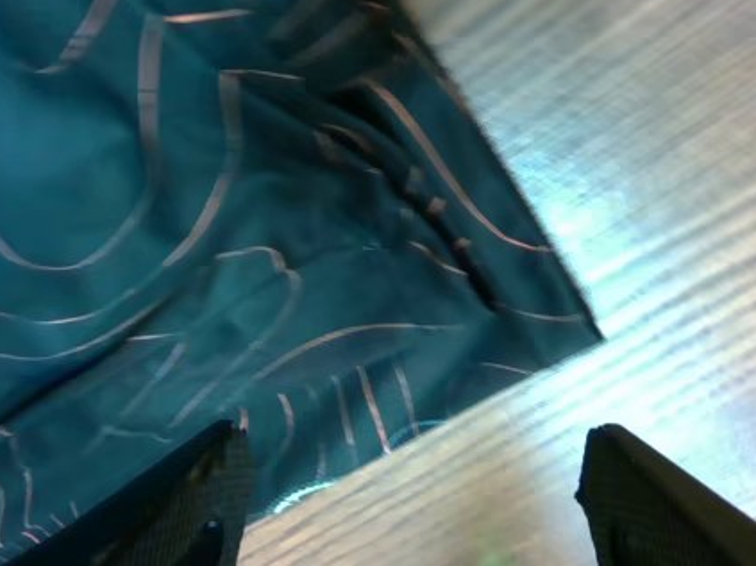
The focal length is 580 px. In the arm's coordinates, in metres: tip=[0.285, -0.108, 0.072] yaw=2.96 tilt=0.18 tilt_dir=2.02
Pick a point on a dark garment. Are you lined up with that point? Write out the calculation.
Dark garment: pixel (192, 225)
Spot straight below the gripper: (387, 232)
Offset right in the picture ≈ -0.050 m
Offset up in the picture ≈ 0.003 m
Picture right, in the arm's axes = (cos(yaw), sin(yaw)) = (cos(2.96), sin(2.96)) = (-0.984, 0.181)
Picture up, in the arm's axes = (-sin(yaw), cos(yaw)) = (-0.181, -0.984)
Move = offset right × picture right + offset up × picture up = -0.050 × (-0.984, 0.181) + 0.003 × (-0.181, -0.984) = (0.049, -0.012) m
Goal = tip + move = (0.285, -0.108) + (0.049, -0.012) = (0.334, -0.120) m
Distance to move = √(0.049² + (-0.012)²) = 0.050 m
Lined up (within 0.02 m)? 0.050 ≥ 0.02, so no
